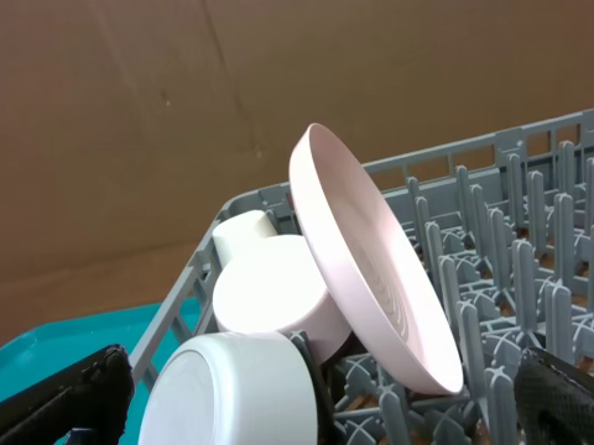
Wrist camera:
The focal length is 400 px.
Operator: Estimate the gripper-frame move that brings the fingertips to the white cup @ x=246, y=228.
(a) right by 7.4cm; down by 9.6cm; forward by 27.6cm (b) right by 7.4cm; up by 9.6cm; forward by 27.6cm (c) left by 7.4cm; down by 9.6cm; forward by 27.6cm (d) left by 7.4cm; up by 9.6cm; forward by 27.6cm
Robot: (c)
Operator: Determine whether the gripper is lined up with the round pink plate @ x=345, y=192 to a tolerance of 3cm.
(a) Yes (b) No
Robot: (b)
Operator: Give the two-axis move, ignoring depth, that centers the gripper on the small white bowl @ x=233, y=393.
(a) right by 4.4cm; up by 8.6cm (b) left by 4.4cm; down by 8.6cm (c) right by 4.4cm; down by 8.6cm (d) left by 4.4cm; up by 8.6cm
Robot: (b)
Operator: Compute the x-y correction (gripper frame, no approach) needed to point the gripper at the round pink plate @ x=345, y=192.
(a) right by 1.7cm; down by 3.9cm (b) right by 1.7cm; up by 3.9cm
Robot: (a)
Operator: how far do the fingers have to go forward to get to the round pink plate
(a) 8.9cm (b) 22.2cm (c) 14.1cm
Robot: (b)
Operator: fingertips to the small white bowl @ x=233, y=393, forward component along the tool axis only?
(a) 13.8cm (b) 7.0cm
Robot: (b)
